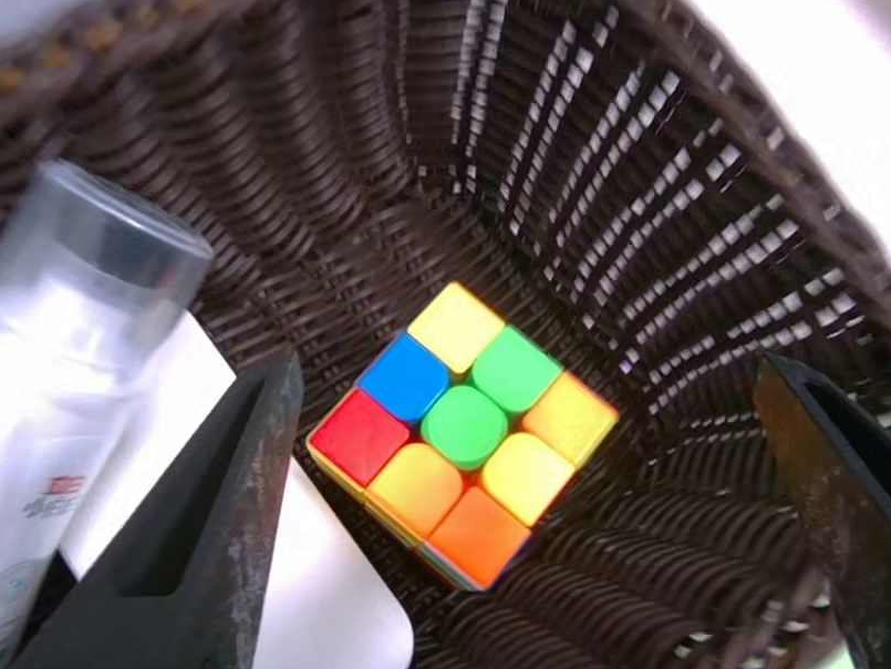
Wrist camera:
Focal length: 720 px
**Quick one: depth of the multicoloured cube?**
approximately 17.4 cm

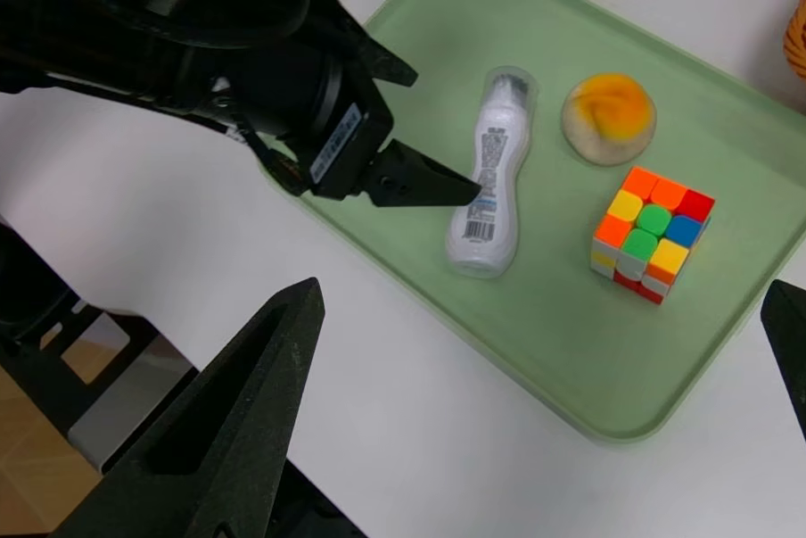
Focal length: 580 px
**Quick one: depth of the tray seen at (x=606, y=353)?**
approximately 38.8 cm

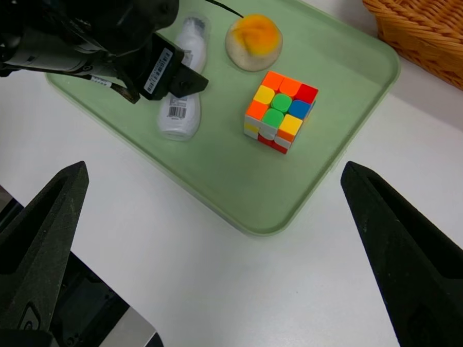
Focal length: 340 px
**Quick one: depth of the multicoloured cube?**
approximately 33.5 cm

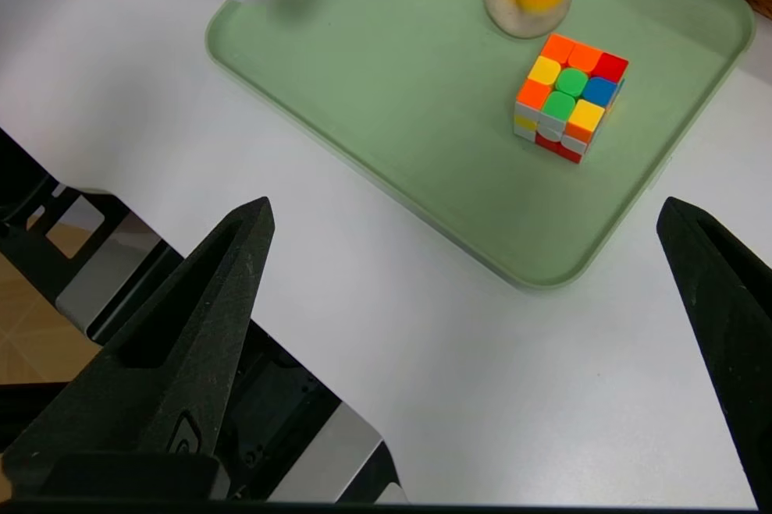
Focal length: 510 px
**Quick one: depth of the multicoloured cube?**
approximately 32.8 cm

